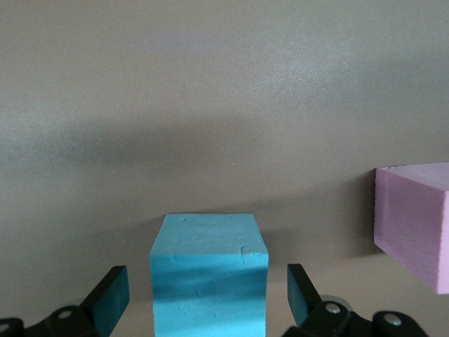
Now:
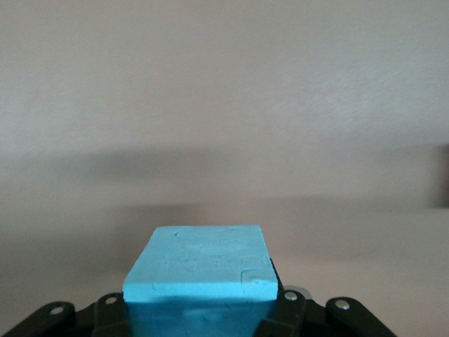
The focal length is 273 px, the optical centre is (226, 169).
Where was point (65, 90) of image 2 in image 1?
out of view
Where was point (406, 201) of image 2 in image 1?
[317, 255]
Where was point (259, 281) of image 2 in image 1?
moved
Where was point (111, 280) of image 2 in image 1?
out of view
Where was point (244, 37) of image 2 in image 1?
[47, 69]
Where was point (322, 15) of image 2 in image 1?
[154, 21]
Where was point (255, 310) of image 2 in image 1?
moved
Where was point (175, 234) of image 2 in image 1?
moved
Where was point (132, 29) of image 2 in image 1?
out of view
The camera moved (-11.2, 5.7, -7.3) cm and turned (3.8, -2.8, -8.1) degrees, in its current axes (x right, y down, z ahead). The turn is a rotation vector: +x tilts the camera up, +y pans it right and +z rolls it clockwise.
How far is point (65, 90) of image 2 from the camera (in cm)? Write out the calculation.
Same point in image 1: out of view, so can't triangulate
Depth ~ 26.5 cm
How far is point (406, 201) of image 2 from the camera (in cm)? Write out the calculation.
Same point in image 1: (317, 255)
Lens distortion: small
With the camera's turn undone = (317, 255) rotated by (-3.8, 2.8, 8.1) degrees = (320, 291)
Parallax in y = 291 - 201 = 90 px
Pixels from centre = 291 - 169 = 122 px
Depth = (focal length * move down - pixels from centre * move ahead) / parallax = (273 * 5.7 - 122 * (-7.3)) / 90 = (1556.1 - (-890.6)) / 90 = 2446.7 / 90 = 27.2 cm
